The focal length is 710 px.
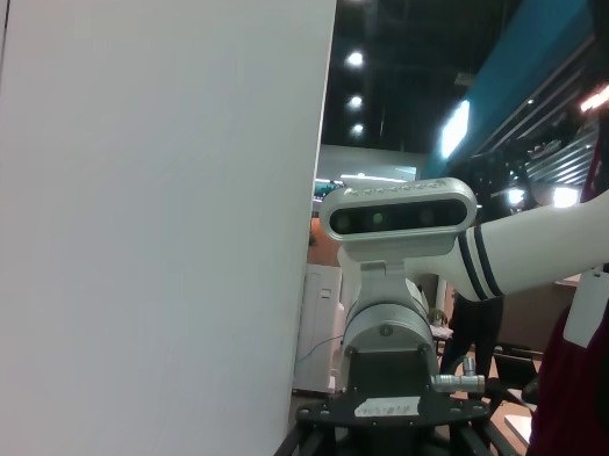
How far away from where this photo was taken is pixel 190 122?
82.1 centimetres

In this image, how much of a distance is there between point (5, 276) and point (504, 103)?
344.0cm

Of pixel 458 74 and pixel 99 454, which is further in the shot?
pixel 458 74

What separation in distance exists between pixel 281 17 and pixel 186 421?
48.0 cm

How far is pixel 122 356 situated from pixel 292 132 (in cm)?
33.2

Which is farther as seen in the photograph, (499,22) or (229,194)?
(499,22)

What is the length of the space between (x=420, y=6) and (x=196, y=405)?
3.644 meters

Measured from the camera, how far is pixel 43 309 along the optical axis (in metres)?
0.844

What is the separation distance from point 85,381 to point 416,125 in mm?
5040

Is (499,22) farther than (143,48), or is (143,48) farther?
(499,22)

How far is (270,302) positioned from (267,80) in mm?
254

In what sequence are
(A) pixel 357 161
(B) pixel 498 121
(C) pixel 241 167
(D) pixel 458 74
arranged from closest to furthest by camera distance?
(C) pixel 241 167
(B) pixel 498 121
(D) pixel 458 74
(A) pixel 357 161

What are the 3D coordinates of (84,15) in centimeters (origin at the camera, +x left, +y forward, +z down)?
(25.9, 83.6, -25.0)

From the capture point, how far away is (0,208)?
2.789 feet

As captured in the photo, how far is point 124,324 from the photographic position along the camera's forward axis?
2.729 ft

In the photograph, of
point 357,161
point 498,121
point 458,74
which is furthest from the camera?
point 357,161

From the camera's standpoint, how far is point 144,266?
0.828 m

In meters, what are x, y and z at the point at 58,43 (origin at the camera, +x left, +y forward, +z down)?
(0.291, 0.840, -0.219)

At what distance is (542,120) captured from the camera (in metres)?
3.651

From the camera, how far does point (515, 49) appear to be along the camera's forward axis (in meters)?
3.793

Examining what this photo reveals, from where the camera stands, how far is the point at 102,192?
834 mm

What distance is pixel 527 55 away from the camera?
11.732 feet

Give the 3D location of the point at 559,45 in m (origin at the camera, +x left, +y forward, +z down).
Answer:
(-1.092, 3.132, -0.783)
